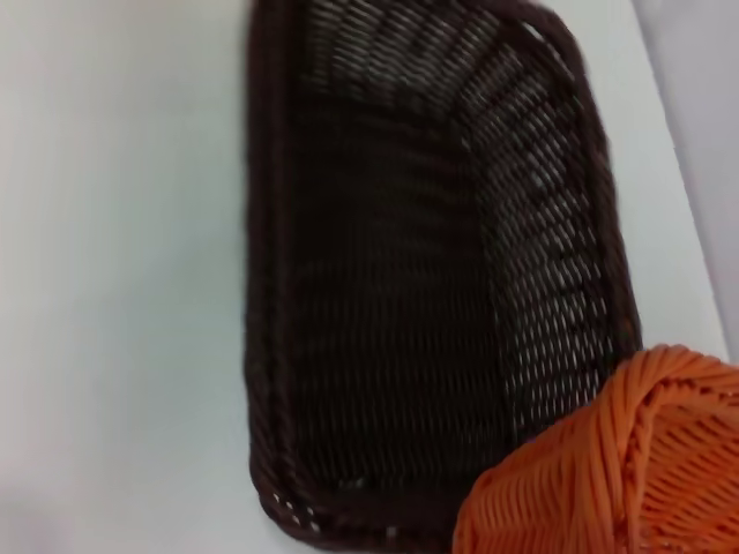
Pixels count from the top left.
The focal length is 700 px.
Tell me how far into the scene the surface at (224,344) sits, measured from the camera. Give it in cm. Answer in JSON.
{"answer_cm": 36.1}

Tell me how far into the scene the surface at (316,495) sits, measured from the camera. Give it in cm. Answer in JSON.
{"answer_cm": 28.5}

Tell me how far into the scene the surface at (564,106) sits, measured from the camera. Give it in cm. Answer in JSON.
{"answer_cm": 42.0}

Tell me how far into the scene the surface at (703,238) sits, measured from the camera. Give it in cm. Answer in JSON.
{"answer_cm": 56.1}

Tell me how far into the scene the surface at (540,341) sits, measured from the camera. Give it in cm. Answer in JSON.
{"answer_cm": 42.0}

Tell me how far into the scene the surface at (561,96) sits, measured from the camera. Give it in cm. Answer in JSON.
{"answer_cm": 42.0}

